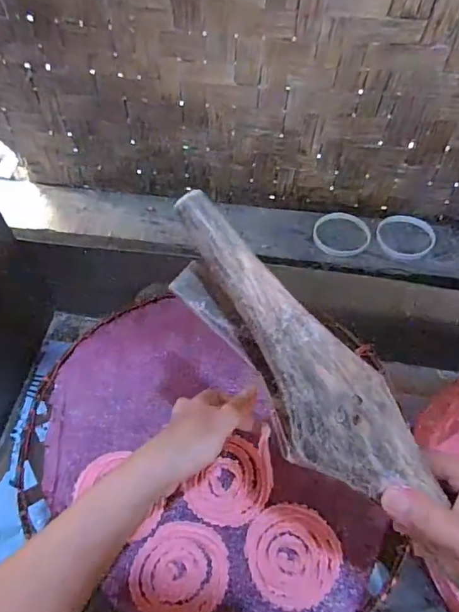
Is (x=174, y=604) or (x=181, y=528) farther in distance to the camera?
(x=181, y=528)

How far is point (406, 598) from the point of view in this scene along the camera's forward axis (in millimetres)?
534

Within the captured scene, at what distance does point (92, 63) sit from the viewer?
64.7 centimetres

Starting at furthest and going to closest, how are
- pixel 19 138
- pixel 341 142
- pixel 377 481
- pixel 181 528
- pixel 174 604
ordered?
pixel 19 138
pixel 341 142
pixel 181 528
pixel 174 604
pixel 377 481

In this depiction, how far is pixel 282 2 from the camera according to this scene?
54.1 centimetres

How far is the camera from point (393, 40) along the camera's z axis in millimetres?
557

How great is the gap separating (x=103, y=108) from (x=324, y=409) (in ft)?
2.00

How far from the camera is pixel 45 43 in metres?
0.63

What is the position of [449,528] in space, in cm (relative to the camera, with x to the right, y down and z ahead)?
(12.5, 12.9, 25.6)

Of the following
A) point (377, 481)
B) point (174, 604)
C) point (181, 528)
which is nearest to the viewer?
point (377, 481)

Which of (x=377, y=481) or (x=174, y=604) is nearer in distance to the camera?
(x=377, y=481)

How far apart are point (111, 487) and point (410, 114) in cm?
58.2

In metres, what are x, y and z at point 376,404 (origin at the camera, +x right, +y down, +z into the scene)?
(0.088, 0.062, 0.277)

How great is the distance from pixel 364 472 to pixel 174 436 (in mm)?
147

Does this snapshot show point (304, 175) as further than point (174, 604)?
Yes

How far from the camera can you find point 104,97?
0.69 m

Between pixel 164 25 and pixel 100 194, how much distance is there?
32.5 cm

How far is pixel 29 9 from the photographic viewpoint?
60.2 centimetres

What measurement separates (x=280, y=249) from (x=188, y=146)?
0.21 m

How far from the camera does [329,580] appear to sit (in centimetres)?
37.7

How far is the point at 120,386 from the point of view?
49.0cm

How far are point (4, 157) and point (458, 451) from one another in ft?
3.01

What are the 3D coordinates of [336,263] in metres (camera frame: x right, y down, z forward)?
(0.163, -0.060, 0.726)
